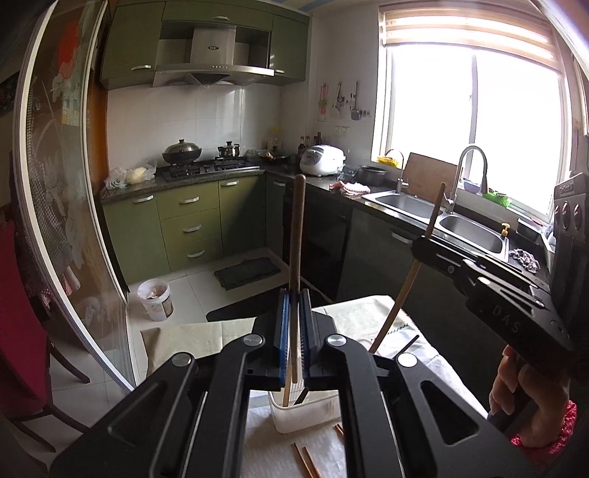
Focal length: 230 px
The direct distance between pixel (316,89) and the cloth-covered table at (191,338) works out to 214.4 cm.
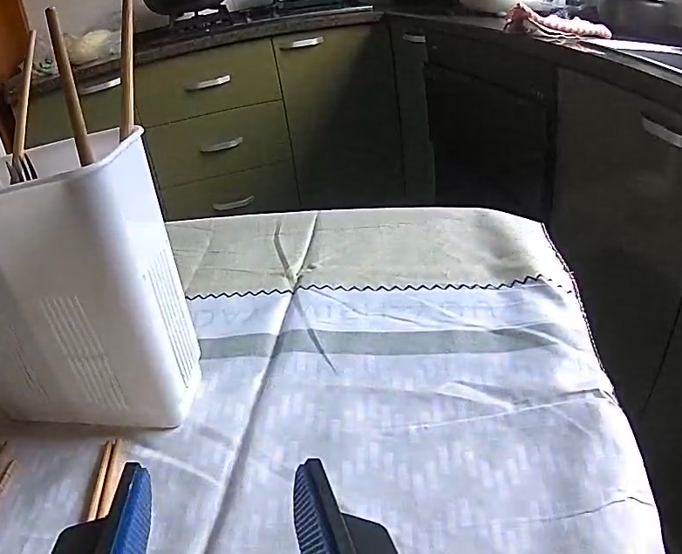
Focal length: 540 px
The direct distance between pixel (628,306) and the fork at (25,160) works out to 97.7 cm.
